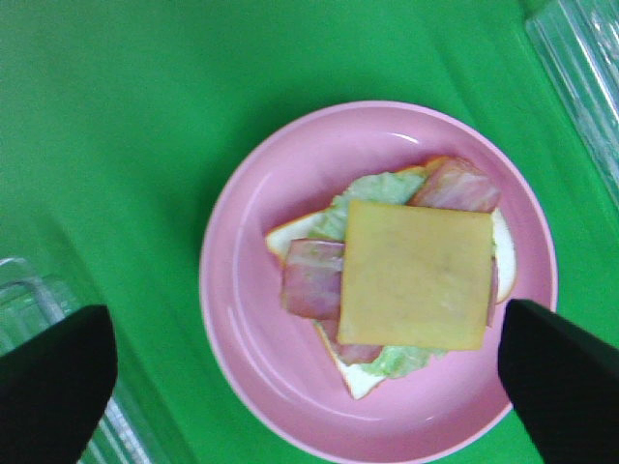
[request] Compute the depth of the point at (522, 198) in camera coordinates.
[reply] Roughly 28.6 centimeters from the viewpoint.
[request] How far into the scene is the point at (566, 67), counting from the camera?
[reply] Depth: 32.1 centimeters.
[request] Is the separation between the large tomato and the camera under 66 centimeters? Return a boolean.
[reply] The camera can't see the large tomato from here.
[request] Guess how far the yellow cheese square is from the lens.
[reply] That's 27.2 centimeters.
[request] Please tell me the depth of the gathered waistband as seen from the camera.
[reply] This photo doesn't show any gathered waistband.
